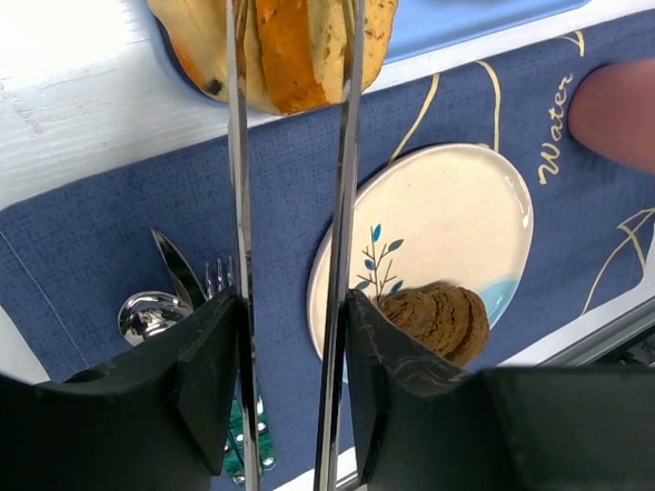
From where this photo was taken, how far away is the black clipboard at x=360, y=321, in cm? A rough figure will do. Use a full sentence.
I can't answer that: there isn't a black clipboard in the photo.
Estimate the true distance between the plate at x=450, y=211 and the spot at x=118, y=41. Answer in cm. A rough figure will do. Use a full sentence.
Measured in 3D, the distance from the plate at x=450, y=211 to the spot at x=118, y=41 is 24 centimeters.
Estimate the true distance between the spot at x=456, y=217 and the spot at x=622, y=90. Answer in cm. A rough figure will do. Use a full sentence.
In the real scene, the spot at x=456, y=217 and the spot at x=622, y=90 are separated by 15 centimeters, point to point.
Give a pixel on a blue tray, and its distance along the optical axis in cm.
x=462, y=11, 27 centimeters
